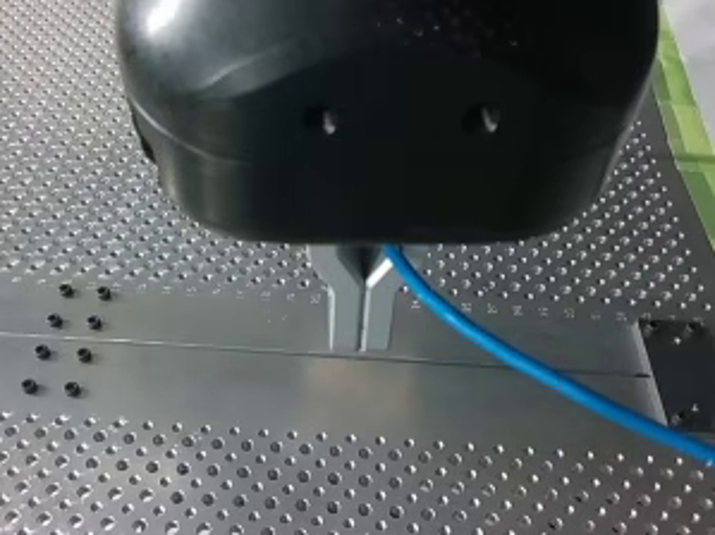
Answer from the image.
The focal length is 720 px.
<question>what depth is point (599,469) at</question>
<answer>49.4 centimetres</answer>
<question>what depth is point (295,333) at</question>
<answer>55.1 centimetres</answer>
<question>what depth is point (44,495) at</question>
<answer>44.6 centimetres</answer>
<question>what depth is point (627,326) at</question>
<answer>58.1 centimetres</answer>
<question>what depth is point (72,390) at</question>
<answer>49.8 centimetres</answer>
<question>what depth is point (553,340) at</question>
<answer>56.5 centimetres</answer>
